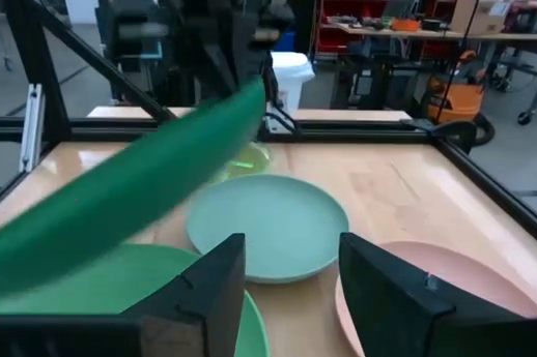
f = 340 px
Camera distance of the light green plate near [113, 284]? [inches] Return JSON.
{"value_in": 12.4}
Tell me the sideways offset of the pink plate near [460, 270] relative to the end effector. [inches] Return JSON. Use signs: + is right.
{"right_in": 8.4}
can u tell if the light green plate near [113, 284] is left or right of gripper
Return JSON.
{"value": "left"}
